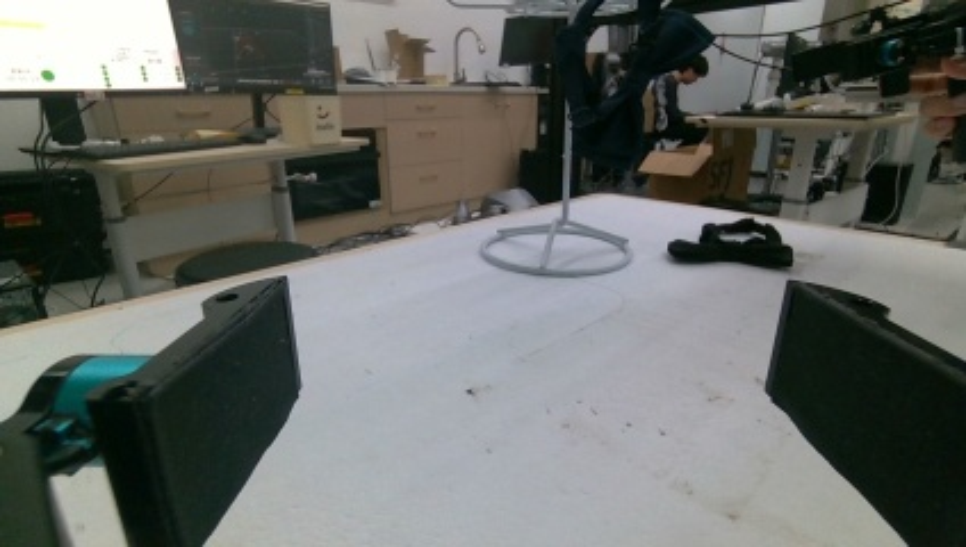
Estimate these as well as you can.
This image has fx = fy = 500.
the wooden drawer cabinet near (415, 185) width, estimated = 9.9 inches.
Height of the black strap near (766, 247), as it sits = 0.8 inches.
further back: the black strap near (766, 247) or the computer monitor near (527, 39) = The computer monitor.
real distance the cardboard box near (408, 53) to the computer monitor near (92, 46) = 73.6 inches.
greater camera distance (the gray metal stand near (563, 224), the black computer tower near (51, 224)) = The black computer tower.
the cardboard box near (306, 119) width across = 7.1 inches.
